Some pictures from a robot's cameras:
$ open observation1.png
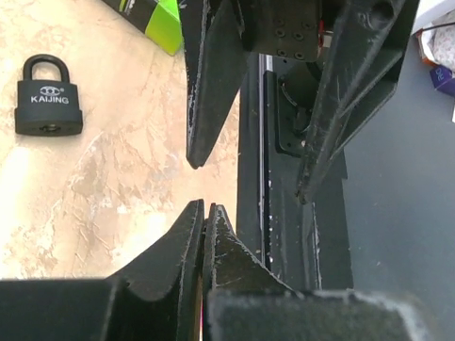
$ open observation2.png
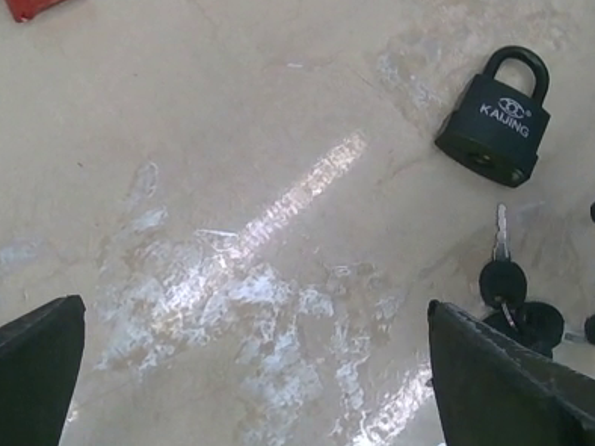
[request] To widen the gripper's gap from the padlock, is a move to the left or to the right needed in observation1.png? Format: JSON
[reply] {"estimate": "right"}
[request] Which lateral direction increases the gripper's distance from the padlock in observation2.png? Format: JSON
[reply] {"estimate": "left"}
